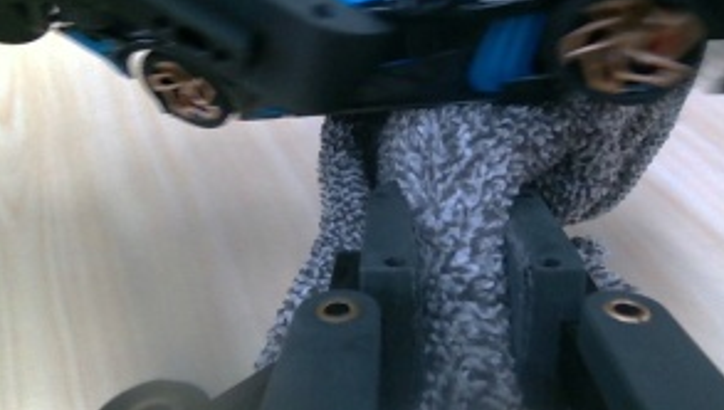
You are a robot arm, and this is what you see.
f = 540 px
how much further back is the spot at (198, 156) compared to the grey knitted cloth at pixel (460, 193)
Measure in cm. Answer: 16.1
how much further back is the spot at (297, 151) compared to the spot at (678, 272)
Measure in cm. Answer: 7.3
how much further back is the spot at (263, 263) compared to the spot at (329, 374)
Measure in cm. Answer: 14.7
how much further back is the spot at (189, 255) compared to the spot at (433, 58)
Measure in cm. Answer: 12.9
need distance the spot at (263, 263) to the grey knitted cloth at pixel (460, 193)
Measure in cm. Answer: 13.2
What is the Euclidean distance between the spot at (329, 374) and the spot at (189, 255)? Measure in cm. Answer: 17.2
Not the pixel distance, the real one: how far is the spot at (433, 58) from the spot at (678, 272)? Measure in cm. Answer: 11.9
